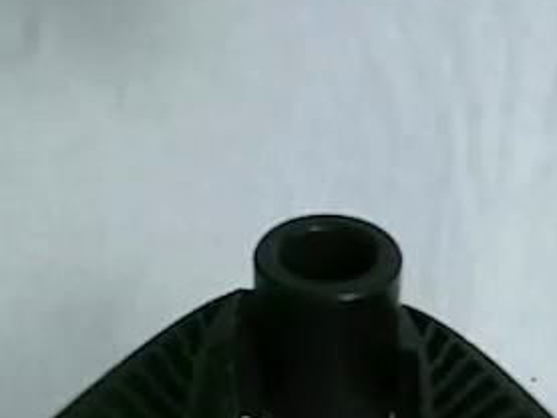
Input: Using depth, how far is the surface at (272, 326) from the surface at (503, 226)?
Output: 10.1 centimeters
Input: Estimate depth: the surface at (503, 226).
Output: 21.2 centimeters
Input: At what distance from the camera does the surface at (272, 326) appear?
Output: 12.7 centimeters
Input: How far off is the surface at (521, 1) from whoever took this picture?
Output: 19.6 centimeters
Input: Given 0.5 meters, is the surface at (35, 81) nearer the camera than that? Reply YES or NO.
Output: YES
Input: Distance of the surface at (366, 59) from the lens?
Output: 20.3 centimeters
